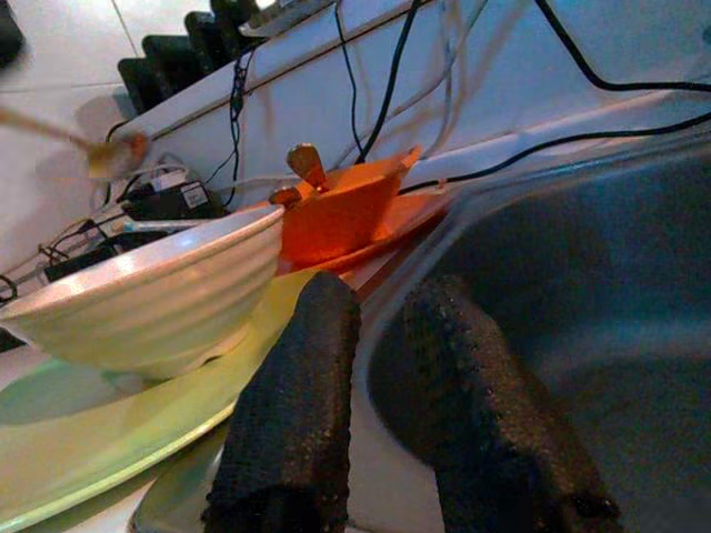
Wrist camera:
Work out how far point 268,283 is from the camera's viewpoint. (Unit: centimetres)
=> ~25.4 cm.
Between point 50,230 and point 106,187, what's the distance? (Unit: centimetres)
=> ~11.6 cm.
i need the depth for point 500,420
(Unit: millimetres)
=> ~60 mm.
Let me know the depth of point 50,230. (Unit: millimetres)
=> ~736 mm.
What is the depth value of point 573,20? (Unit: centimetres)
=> ~39.1 cm.
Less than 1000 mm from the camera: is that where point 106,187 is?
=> Yes.
